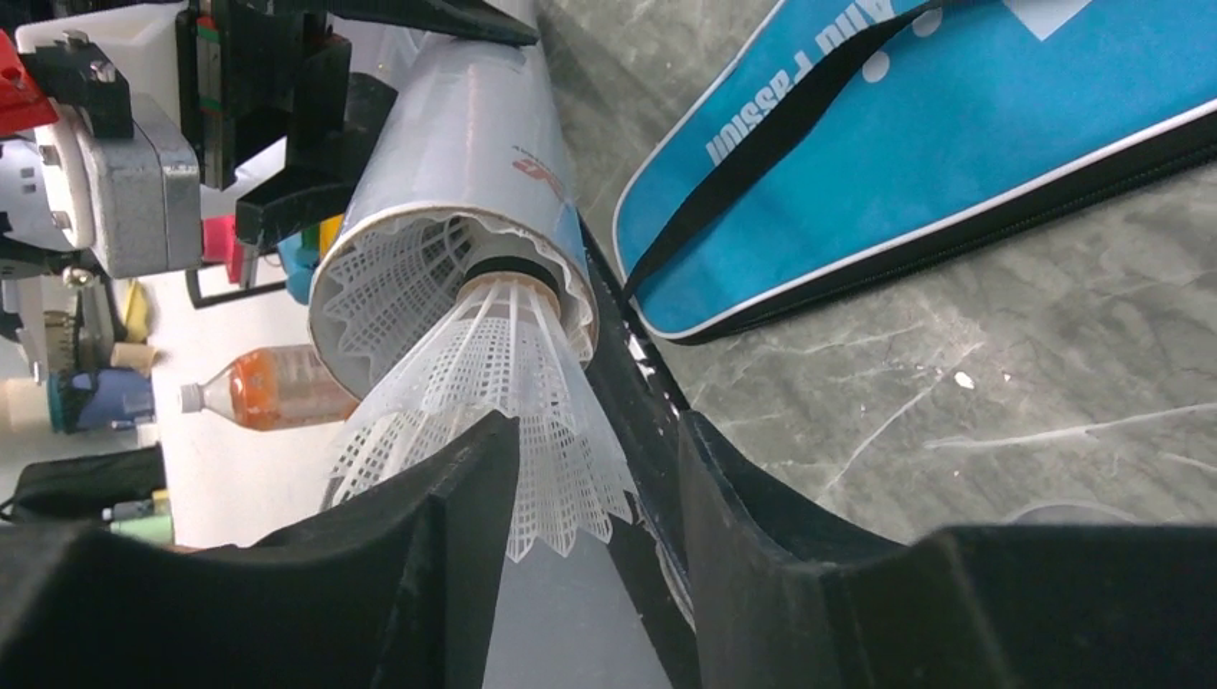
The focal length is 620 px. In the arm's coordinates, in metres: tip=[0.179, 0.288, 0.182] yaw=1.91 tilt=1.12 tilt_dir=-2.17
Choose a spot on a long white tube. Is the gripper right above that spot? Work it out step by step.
Long white tube: pixel (461, 160)
Going straight down, the gripper lands at: (927, 371)
Error right in the image ≈ -0.031 m
Error up in the image ≈ 0.064 m
Image right, in the arm's axes = (cos(yaw), sin(yaw)) = (cos(1.91), sin(1.91)) = (-0.333, 0.943)
Image up, in the arm's axes = (-sin(yaw), cos(yaw)) = (-0.943, -0.333)
Move = error right · image right + error up · image up = -0.031 · (-0.333, 0.943) + 0.064 · (-0.943, -0.333) = (-0.050, -0.051) m
Goal = tip + move = (0.179, 0.288) + (-0.050, -0.051) = (0.129, 0.237) m
Distance to move = √((-0.050)² + (-0.051)²) = 0.071 m
Lined up (within 0.02 m)? 0.071 ≥ 0.02, so no
